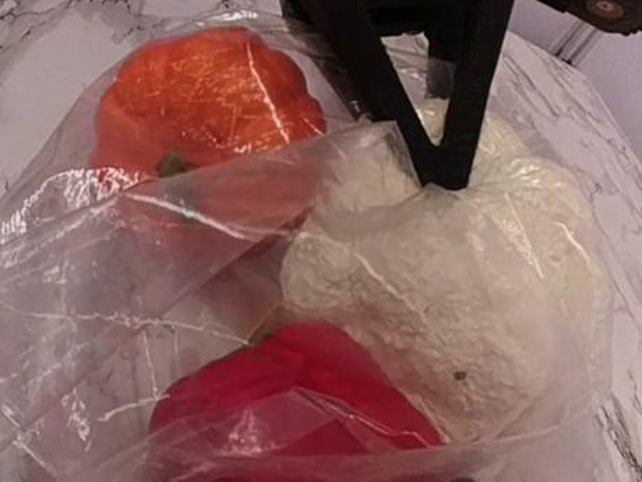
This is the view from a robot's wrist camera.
I need to know which of the surface at (532, 106) and the surface at (140, 125) is farther from the camera. Reply in plain English.
The surface at (532, 106) is the farther one.

Depth reading at the surface at (538, 41)? Roughly is fine. Reply in plain English.
Somewhere near 62 cm.

distance camera the surface at (303, 275)
Roughly is fine. Reply in plain English.
Somewhere near 13 cm.

Tell me if the surface at (536, 312) is beyond 5 cm from the camera. True or false?
True.

What is the distance between the camera and the surface at (420, 322)? Roughly is fine. Reply in plain English.
Approximately 11 cm.

